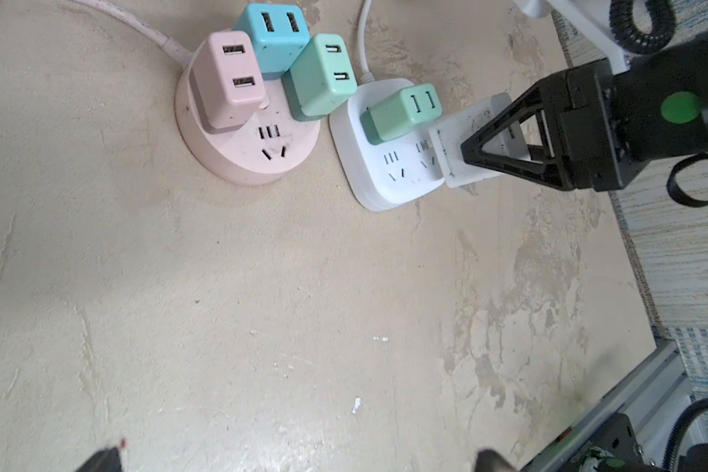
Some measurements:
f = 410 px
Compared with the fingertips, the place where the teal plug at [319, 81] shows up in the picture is higher.
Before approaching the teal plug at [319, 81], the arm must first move 1.7cm right and 3.1cm up.
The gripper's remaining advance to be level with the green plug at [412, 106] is 22.1cm.
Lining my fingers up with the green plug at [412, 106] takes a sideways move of 8.4cm right.
